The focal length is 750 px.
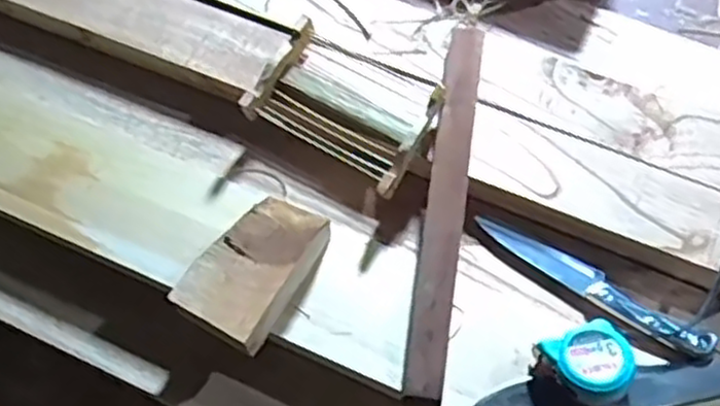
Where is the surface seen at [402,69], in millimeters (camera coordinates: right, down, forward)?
(38, -119, 672)

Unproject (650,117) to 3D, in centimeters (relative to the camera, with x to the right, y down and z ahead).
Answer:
(24.6, -7.2, 64.0)

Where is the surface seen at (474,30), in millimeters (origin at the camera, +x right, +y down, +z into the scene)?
(99, -149, 651)

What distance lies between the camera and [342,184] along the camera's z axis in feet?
2.132

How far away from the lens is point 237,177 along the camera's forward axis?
0.666 meters

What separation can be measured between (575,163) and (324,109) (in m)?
0.215

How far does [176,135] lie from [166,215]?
82mm

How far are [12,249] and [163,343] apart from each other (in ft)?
0.548

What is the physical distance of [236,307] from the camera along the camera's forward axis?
56.2 cm

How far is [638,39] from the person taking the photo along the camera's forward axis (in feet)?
2.219

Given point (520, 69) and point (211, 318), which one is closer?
point (211, 318)

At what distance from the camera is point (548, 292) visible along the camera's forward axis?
1.986ft

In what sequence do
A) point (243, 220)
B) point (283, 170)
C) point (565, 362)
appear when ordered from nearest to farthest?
point (565, 362)
point (243, 220)
point (283, 170)

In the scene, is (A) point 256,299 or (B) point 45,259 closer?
(A) point 256,299

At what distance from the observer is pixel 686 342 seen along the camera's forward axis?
1.876 ft

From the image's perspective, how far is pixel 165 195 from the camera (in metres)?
0.649

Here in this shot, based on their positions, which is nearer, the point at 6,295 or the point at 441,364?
the point at 441,364

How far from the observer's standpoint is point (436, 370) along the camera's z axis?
56.6cm

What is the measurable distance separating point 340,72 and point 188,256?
202mm

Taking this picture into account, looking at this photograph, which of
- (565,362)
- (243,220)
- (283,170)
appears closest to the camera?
(565,362)

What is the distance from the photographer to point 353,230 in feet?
2.074

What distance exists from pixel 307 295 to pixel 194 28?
0.275 metres

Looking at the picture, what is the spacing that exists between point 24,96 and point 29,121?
1.18 inches
